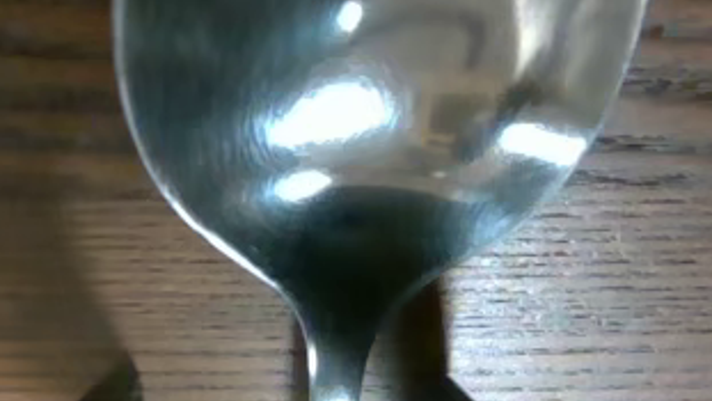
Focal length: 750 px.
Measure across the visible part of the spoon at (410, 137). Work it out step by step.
Real size ≈ 4.5 cm
Endpoints: (136, 137), (591, 137)
Size in pixels = 591 - 136 = 455 px
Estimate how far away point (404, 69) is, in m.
0.07
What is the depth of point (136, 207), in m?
0.08
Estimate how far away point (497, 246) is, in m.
0.08
